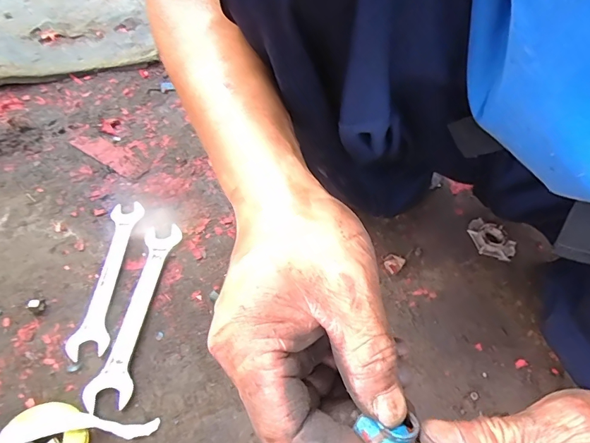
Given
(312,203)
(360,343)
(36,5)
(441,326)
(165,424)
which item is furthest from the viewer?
(36,5)

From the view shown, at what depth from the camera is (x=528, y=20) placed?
0.147 metres

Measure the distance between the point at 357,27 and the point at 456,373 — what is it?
40.2 centimetres

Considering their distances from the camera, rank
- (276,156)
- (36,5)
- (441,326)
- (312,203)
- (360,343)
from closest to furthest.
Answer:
(360,343) < (312,203) < (276,156) < (441,326) < (36,5)

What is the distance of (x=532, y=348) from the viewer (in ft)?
1.559

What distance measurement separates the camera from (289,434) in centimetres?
15.4

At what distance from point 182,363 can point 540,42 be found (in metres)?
0.424

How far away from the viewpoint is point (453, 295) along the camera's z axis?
50.7 centimetres

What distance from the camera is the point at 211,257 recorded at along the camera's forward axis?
1.704ft

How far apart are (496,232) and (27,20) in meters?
0.927

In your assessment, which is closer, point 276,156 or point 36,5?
point 276,156

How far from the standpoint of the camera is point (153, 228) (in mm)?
536

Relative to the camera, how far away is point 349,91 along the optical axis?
0.213m

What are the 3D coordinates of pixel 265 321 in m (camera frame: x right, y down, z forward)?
(-0.011, 0.038, 0.157)

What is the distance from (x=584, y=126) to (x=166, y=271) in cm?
44.9

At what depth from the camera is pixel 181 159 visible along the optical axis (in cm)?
61.5

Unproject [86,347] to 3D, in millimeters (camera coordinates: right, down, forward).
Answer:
(-226, 137, 448)

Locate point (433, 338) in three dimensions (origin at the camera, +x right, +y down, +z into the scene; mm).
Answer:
(161, 136, 478)

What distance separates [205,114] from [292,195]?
3.01 inches

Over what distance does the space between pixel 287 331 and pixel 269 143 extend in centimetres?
9.6

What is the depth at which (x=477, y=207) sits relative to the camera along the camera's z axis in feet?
1.924

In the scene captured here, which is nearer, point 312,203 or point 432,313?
point 312,203
